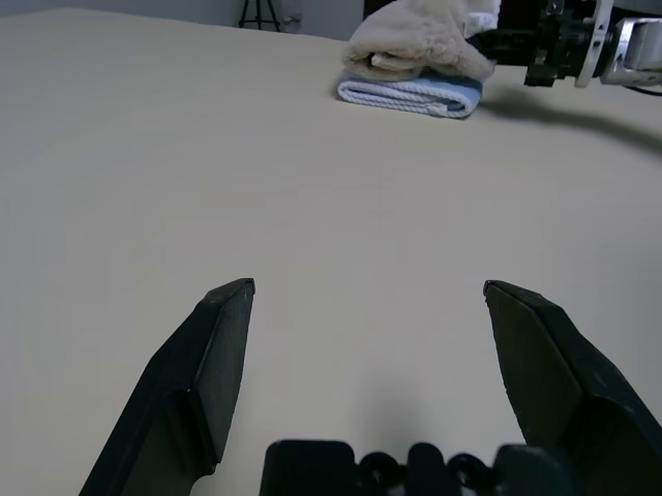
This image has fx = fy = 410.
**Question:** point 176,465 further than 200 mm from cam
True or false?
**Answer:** false

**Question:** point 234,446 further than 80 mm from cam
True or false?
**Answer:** true

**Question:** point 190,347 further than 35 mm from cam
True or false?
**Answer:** true

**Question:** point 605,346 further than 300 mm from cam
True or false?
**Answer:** false

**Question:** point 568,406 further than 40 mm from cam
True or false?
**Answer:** true

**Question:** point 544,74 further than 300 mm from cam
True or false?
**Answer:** true

